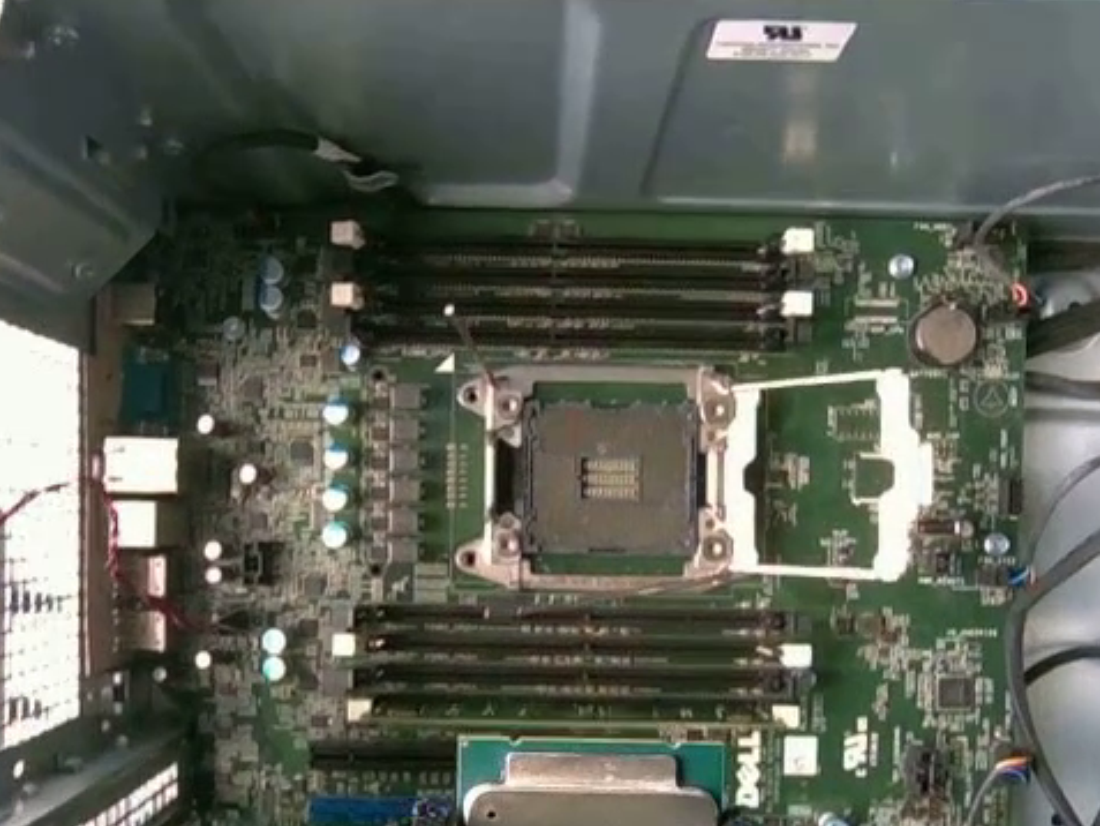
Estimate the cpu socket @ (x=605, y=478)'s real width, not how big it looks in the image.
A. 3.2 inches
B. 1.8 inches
A

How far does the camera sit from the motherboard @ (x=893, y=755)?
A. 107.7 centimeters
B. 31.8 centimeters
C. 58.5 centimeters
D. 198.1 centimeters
B

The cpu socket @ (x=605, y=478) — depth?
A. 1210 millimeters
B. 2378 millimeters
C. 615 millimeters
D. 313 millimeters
D

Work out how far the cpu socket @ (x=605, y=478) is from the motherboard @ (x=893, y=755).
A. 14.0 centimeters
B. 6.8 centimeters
A

